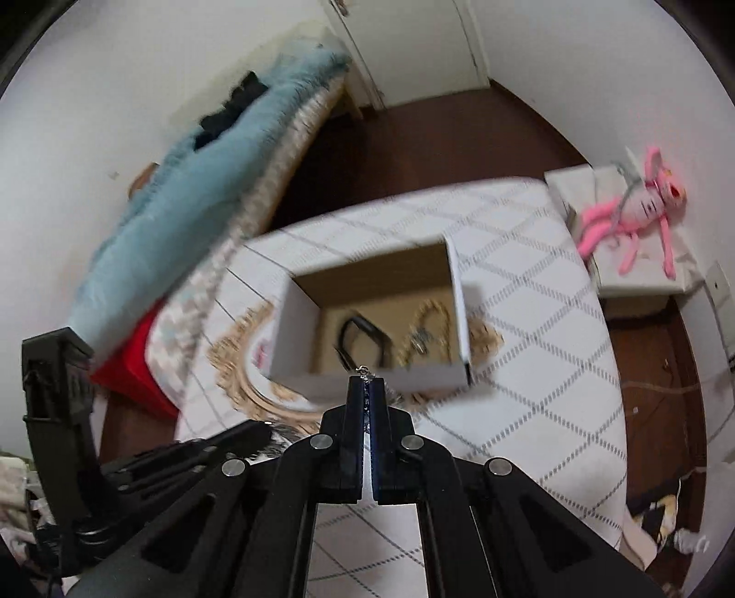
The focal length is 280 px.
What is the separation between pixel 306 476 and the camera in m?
0.064

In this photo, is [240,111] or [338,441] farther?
[240,111]

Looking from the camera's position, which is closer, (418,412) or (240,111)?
(418,412)

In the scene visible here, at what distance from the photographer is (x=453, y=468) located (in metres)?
0.066

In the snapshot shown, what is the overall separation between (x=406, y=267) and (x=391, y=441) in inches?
8.55

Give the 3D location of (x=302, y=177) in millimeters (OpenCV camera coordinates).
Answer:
(-377, -809, 1539)

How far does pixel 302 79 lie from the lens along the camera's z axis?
97.1 cm

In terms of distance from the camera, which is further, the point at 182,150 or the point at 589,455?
the point at 182,150

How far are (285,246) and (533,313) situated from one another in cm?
38.3

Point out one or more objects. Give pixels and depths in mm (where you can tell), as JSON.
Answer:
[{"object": "pink plush toy", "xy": [633, 208]}, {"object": "box", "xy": [423, 379], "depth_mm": 216}, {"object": "white stand", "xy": [643, 281]}]

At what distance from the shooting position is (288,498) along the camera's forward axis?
5.6cm

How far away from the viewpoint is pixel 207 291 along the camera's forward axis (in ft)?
1.649

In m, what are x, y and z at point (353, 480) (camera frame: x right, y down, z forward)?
(-0.004, 0.047, 0.069)

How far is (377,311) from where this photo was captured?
316 millimetres

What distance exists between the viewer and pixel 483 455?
20.3 cm

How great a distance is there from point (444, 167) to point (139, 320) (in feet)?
4.085

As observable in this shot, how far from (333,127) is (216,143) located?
157.6cm

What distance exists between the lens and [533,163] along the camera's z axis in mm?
942
